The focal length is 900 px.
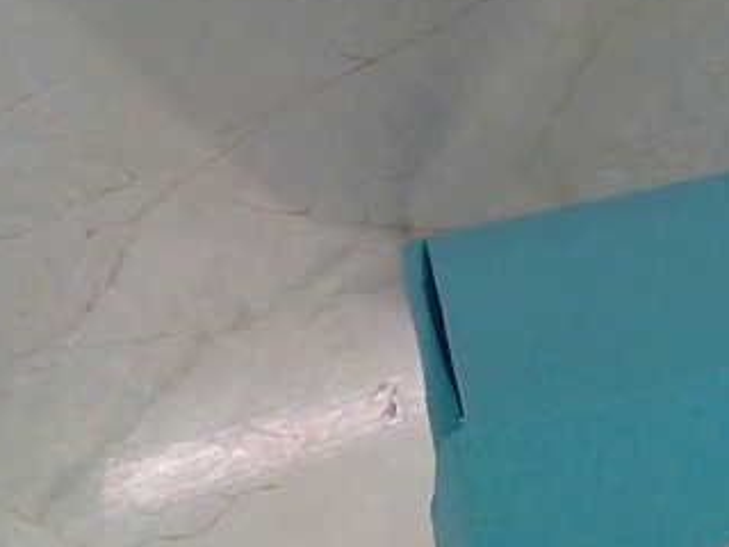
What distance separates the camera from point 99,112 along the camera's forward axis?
0.209 metres

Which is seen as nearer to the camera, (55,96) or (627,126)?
(55,96)

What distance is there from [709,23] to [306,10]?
103mm

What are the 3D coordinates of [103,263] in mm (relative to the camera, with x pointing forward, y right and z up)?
(219, -61, 2)

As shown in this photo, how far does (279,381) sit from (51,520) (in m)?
0.068

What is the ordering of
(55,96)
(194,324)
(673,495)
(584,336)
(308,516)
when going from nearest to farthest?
(673,495), (584,336), (55,96), (194,324), (308,516)

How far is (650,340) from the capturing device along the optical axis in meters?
0.117

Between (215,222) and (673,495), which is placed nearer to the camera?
(673,495)

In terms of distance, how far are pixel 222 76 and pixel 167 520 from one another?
0.116m

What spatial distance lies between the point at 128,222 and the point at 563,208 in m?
0.108

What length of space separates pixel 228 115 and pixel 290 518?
0.110 meters

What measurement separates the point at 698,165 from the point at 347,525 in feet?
0.457

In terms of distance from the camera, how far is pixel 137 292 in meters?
0.223

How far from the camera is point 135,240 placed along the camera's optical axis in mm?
219

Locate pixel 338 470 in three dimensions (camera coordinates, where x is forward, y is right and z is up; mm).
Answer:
(246, -7, -54)

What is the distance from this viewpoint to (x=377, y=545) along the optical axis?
10.06 inches

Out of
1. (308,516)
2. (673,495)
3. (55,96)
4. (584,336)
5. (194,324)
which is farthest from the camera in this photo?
(308,516)

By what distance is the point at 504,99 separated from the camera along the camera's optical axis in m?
0.222

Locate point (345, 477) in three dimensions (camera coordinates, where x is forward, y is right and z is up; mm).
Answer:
(247, -5, -56)

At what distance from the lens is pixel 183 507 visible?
242 millimetres

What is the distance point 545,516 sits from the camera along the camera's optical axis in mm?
93

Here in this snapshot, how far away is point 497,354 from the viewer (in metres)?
0.124

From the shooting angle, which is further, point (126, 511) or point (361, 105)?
point (126, 511)
